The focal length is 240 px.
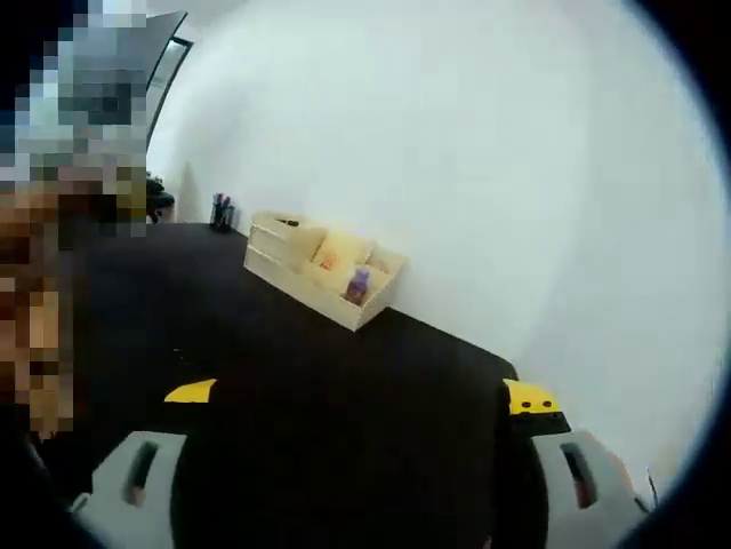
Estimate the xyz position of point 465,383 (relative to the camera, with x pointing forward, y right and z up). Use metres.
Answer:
(0.394, 0.193, -0.209)

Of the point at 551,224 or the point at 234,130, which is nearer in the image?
the point at 551,224

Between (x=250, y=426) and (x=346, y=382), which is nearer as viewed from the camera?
(x=250, y=426)

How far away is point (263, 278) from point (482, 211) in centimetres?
56.0

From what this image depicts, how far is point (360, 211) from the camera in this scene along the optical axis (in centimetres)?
65.1

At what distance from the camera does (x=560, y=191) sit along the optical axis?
0.427 meters

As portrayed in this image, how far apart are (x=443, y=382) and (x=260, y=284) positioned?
44.3 centimetres

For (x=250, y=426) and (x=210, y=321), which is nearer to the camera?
(x=250, y=426)

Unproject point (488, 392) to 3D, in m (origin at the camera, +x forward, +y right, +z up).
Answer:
(0.377, 0.239, -0.229)

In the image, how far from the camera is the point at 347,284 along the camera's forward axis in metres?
0.530

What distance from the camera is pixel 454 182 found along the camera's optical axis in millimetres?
540

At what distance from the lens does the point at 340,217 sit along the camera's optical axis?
26.75 inches

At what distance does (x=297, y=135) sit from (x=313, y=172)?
6.56 inches

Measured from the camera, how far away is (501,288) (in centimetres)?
52.9

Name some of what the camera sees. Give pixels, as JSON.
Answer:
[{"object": "dark window strip", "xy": [163, 69]}]

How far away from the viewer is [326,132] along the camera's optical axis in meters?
0.659

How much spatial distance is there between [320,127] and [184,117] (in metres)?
1.332

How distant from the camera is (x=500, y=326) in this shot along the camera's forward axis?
539mm
